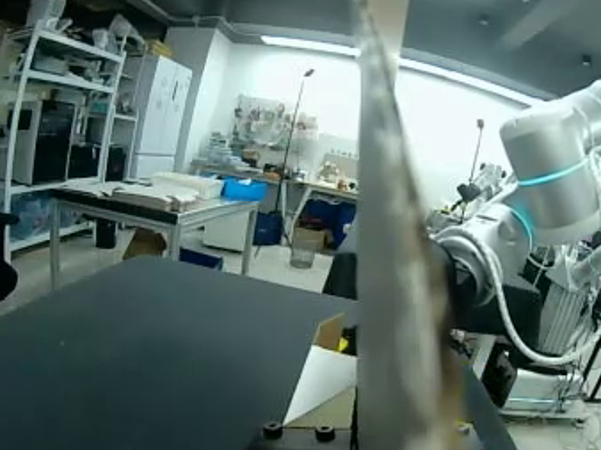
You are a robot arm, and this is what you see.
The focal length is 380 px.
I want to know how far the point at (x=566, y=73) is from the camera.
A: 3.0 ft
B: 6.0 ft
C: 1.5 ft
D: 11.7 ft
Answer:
D: 11.7 ft
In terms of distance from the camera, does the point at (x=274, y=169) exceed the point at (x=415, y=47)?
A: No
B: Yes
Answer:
B: Yes
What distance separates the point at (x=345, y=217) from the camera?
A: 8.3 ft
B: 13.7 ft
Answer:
B: 13.7 ft
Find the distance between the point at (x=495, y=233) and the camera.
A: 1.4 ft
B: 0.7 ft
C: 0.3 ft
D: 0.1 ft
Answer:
A: 1.4 ft
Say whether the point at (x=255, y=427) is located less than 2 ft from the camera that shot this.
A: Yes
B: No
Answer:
A: Yes
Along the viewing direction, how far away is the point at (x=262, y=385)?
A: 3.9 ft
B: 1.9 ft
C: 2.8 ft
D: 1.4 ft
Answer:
D: 1.4 ft
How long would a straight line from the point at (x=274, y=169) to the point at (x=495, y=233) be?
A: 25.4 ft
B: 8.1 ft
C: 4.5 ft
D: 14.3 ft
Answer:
D: 14.3 ft
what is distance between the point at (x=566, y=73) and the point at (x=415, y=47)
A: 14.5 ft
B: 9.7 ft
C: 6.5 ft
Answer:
C: 6.5 ft
